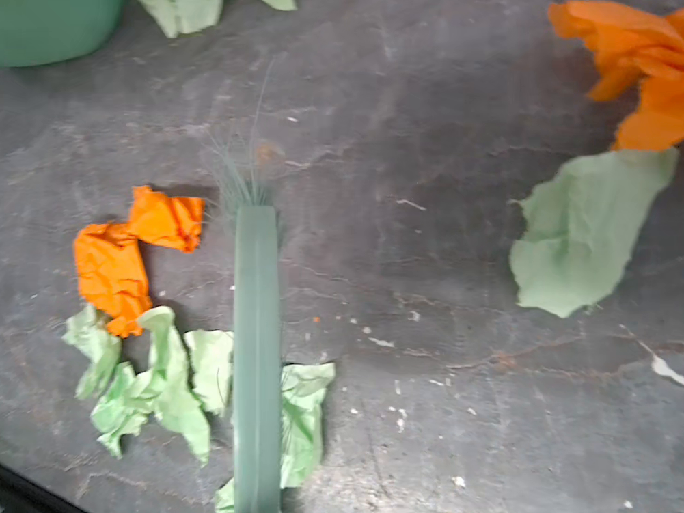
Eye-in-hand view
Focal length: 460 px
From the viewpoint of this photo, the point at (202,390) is 30.0 centimetres away.
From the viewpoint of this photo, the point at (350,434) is 26.7 centimetres away.
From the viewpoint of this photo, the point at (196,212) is 29.7 centimetres away.
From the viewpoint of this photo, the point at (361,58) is 28.9 centimetres away.
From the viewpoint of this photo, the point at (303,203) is 29.1 centimetres away.
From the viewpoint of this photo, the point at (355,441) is 26.6 centimetres away.
